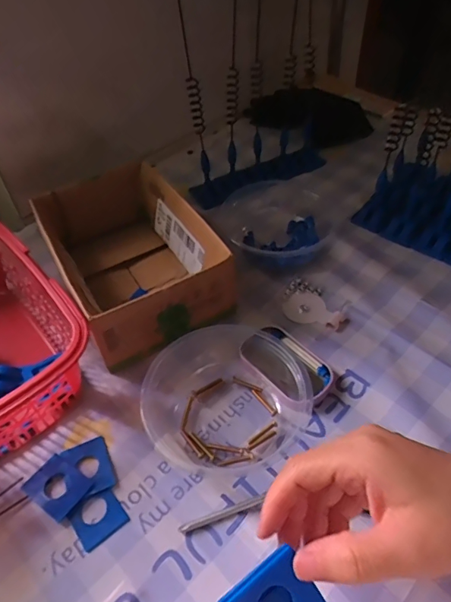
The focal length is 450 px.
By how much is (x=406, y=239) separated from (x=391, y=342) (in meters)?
0.136

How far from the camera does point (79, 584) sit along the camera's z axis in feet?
0.917

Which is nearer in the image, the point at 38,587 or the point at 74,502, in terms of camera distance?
the point at 38,587

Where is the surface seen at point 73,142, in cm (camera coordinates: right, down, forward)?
(-17.6, -18.3, 52.3)

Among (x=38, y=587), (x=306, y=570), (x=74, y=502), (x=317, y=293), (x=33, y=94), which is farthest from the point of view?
(x=33, y=94)

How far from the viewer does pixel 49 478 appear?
32.2 centimetres

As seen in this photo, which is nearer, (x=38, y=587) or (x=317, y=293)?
(x=38, y=587)

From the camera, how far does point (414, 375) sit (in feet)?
1.189

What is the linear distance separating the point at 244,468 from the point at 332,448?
0.114 meters

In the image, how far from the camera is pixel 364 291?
42.6 centimetres

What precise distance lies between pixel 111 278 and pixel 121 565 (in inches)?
10.25

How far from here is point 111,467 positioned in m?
0.327

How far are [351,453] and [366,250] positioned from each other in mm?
291

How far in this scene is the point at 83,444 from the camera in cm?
34.2

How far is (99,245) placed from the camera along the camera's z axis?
47.9 cm

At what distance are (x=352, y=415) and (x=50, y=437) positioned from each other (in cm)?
23.2

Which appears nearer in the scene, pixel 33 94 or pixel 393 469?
pixel 393 469

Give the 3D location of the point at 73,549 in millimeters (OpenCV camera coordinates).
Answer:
(-98, 160, 293)

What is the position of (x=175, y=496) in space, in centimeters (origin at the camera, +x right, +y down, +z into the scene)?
(-3.5, 13.4, 31.0)

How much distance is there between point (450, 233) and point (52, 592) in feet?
1.450

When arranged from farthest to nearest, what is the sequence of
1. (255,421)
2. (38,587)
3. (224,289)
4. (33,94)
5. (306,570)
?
(33,94)
(224,289)
(255,421)
(38,587)
(306,570)

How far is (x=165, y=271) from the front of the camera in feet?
1.501

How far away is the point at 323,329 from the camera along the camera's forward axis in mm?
399
